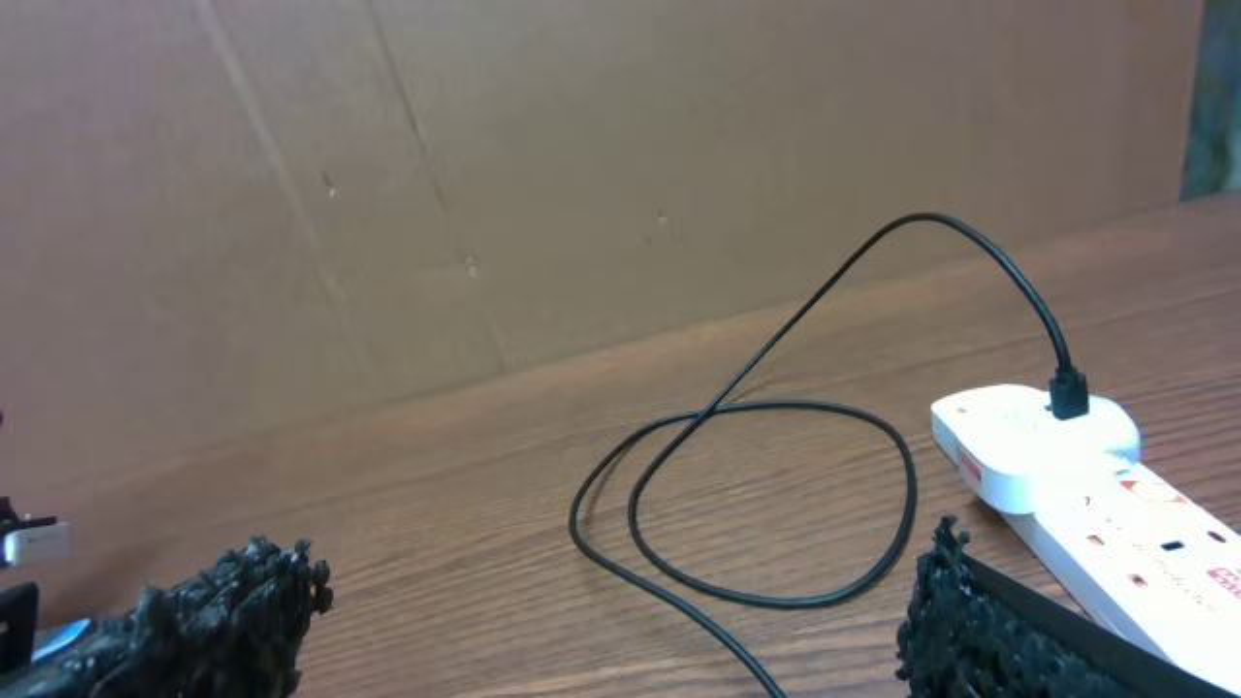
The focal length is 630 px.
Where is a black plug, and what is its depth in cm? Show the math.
Location: (1067, 386)
Endpoints: (1069, 369), (1069, 417)
Apparent size = 417 - 369 = 48 px
Actual size ≈ 2.4 cm
Distance = focal length · actual size / apparent size = 630 · 2.4 / 48 = 31.5 cm
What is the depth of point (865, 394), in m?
0.441
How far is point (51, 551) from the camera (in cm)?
43.5
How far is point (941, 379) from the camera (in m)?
0.432
